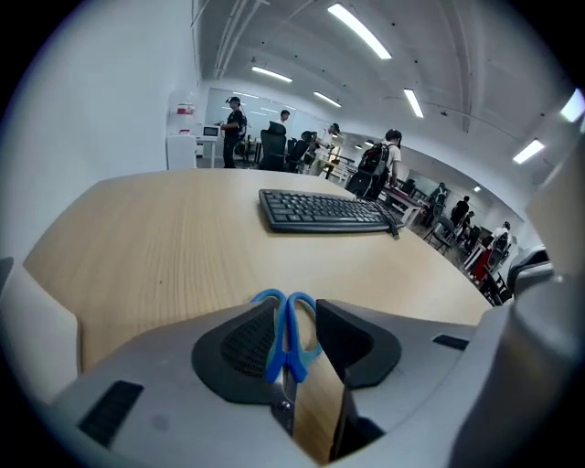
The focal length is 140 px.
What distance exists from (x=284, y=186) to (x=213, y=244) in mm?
319

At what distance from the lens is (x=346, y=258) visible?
0.209 m

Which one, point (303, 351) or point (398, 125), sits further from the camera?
point (398, 125)

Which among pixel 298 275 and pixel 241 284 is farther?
pixel 298 275

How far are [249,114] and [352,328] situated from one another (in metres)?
5.304

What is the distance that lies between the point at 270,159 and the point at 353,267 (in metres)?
1.852

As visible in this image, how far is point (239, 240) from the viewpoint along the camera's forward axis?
0.601 ft

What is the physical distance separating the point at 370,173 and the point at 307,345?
5.977 ft

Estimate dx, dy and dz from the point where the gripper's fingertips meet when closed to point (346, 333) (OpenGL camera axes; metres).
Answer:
(0.020, -0.001, 0.046)

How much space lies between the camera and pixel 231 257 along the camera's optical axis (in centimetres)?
15.7

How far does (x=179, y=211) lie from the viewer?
19.9 centimetres

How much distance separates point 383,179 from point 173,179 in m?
1.937

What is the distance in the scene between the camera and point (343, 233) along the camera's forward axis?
0.269 metres

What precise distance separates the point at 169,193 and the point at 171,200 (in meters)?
0.044

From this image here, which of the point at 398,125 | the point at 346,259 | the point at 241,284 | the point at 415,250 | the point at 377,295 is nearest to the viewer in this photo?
the point at 241,284

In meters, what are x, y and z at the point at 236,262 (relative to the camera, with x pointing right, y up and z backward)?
(-0.069, -0.034, -0.153)

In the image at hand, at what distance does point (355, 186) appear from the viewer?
5.459 ft

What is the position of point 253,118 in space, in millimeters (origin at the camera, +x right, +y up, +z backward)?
(-1327, 3692, -3575)

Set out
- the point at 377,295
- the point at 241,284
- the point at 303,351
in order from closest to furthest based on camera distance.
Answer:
1. the point at 303,351
2. the point at 241,284
3. the point at 377,295

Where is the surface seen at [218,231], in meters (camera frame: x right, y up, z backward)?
(-0.112, 0.003, -0.186)

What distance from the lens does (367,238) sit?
28.2 centimetres

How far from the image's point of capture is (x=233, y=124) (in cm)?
212.0

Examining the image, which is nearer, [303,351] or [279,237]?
[303,351]

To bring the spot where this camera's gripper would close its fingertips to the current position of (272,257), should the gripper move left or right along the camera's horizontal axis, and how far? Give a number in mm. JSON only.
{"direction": "left", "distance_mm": 37}

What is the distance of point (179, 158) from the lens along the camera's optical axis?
1.035 meters

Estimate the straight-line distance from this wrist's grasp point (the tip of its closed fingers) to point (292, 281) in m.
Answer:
0.044

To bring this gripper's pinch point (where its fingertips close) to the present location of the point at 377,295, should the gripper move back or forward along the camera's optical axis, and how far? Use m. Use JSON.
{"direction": "forward", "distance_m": 0.050}
